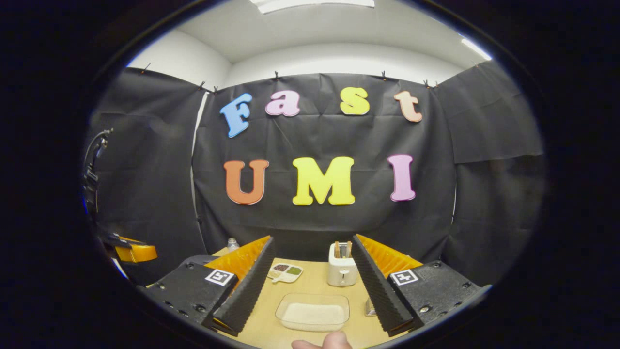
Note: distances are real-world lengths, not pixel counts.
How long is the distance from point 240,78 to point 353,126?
1.65m

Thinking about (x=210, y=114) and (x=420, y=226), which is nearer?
(x=420, y=226)

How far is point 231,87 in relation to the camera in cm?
95.4

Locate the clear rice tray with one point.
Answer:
[313,311]

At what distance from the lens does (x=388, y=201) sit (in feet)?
2.76

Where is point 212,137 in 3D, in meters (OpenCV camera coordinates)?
(-0.706, -0.323, 0.927)

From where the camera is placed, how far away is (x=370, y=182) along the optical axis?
87.5 centimetres

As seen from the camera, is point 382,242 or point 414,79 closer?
point 382,242

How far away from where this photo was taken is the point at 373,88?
0.93 metres

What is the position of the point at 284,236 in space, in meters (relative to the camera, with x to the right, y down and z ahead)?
(-0.162, 0.402, 0.875)

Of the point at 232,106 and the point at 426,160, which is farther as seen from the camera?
the point at 232,106

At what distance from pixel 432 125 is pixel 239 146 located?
1.40m

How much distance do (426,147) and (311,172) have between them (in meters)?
0.81

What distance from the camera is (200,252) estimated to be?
2.652 feet

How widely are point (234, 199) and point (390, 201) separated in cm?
97.2

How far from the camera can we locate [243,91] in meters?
0.96

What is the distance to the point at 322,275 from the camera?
0.63 m

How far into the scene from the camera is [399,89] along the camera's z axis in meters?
0.91
